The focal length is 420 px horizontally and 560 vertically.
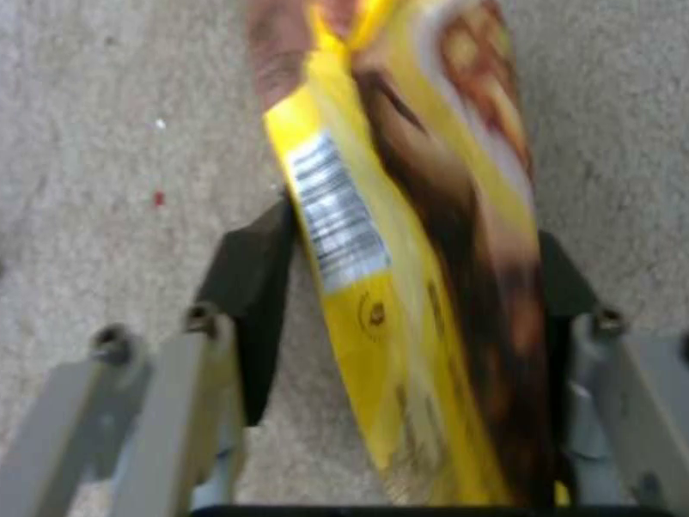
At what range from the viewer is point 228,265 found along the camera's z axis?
100mm

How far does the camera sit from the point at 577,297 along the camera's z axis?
9.1 cm

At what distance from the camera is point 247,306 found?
0.296ft

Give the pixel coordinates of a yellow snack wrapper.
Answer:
(419, 214)

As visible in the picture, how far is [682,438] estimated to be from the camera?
2.34 inches

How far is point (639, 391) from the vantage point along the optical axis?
0.224 ft

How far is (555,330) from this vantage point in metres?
0.09
